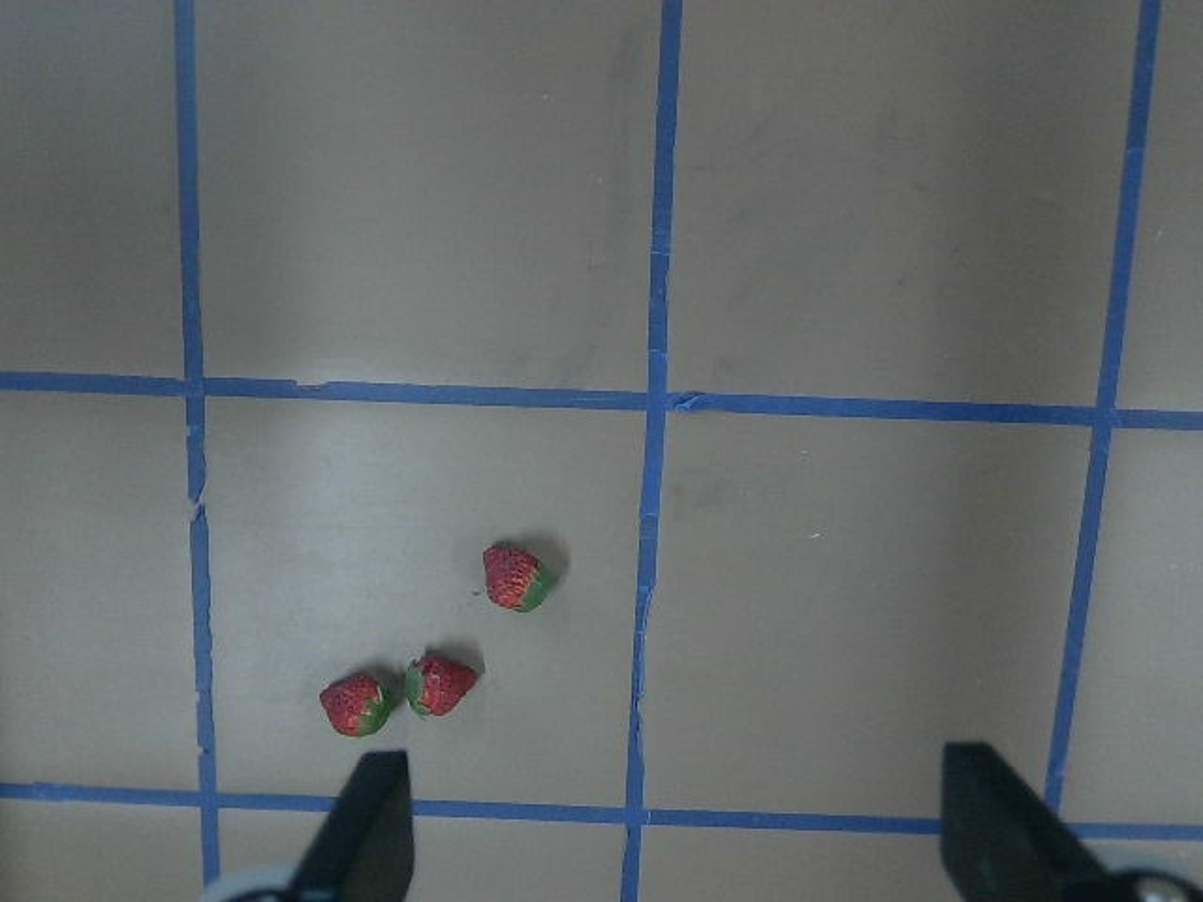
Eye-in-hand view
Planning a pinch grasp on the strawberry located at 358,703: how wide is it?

3.3 centimeters

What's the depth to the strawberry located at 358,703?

46.2 centimeters

